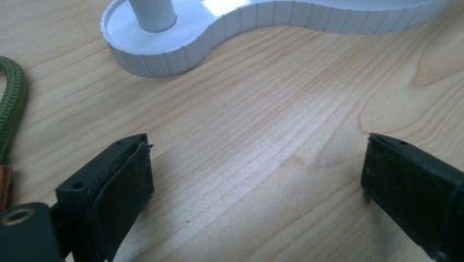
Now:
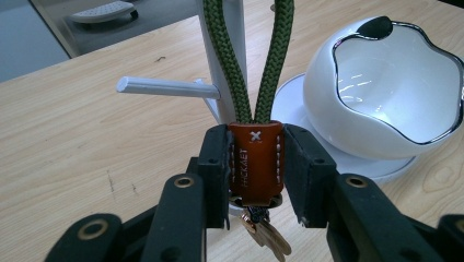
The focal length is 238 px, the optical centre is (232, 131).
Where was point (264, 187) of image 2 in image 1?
moved
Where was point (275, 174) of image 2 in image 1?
moved
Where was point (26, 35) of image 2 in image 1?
out of view
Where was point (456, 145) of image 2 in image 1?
out of view
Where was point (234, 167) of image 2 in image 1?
moved
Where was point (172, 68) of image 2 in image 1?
out of view
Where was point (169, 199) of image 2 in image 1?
on the gripper
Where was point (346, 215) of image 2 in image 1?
on the gripper
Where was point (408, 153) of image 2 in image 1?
out of view
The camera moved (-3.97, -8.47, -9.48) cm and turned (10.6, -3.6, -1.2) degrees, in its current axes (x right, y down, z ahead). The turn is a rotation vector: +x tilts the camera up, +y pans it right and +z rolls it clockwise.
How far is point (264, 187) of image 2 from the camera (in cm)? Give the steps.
Match in image 1: it moved, so can't triangulate
Estimated depth ~ 9.6 cm
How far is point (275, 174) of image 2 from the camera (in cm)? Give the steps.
Match in image 1: it moved, so can't triangulate
Estimated depth ~ 9.6 cm
